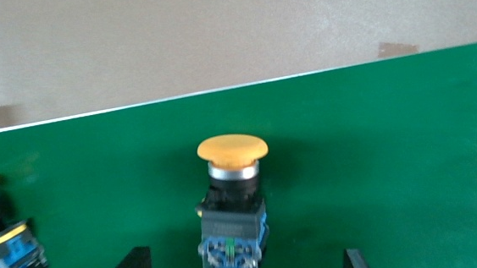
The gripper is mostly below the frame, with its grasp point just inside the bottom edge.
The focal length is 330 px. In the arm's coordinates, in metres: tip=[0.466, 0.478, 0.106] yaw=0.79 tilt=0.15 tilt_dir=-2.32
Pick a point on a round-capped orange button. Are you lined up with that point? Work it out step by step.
Round-capped orange button: at (231, 205)
Where the gripper would land: (252, 252)
Error right in the picture ~ -0.012 m
Error up in the picture ~ 0.023 m
Picture right, in the arm's axes = (cos(yaw), sin(yaw)) = (cos(0.79), sin(0.79)) = (0.704, 0.710)
Picture up, in the arm's axes = (-sin(yaw), cos(yaw)) = (-0.710, 0.704)
Move = error right * picture right + error up * picture up = -0.012 * (0.704, 0.710) + 0.023 * (-0.710, 0.704) = (-0.025, 0.008) m
Goal = tip + move = (0.466, 0.478) + (-0.025, 0.008) = (0.441, 0.486) m
Length of the move = sqrt((-0.025)**2 + 0.008**2) = 0.026 m
Lined up (within 0.02 m)? 0.026 >= 0.02, so no
